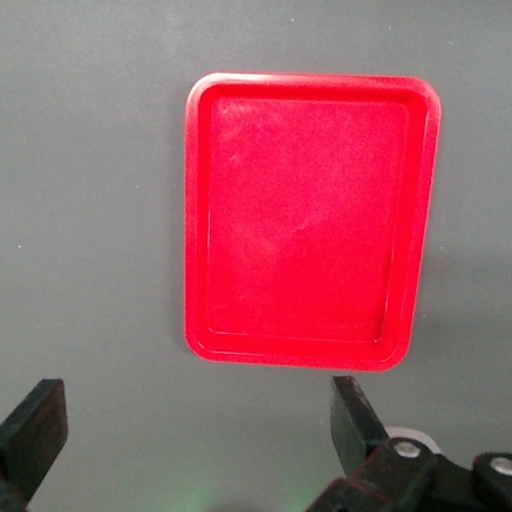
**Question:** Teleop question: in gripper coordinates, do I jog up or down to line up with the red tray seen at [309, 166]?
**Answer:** up

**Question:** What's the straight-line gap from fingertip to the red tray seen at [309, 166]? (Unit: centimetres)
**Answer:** 39.0 centimetres

